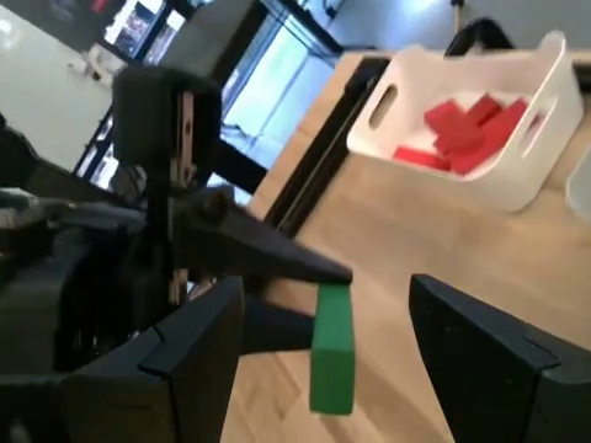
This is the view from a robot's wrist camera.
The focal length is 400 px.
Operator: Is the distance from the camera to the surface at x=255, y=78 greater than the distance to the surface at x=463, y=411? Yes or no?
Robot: yes
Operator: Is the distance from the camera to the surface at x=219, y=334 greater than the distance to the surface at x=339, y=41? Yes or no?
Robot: no
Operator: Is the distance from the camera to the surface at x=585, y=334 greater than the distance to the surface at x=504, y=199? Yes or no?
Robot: no
